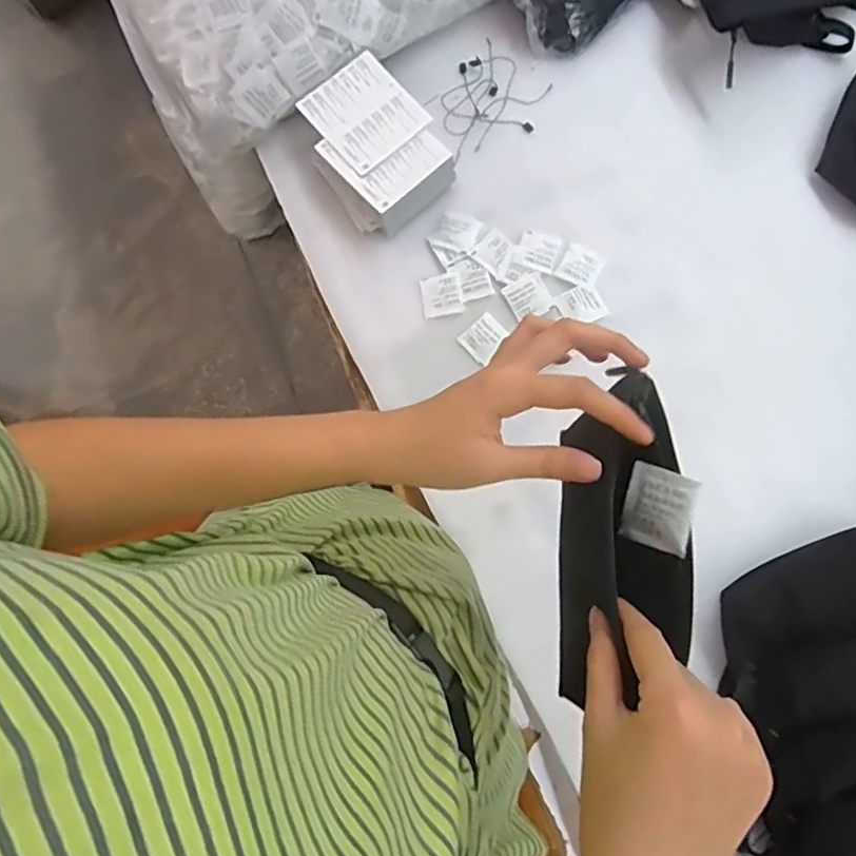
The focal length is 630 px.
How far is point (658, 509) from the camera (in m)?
0.333
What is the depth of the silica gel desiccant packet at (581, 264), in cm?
60.9
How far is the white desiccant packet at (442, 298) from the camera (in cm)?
60.4
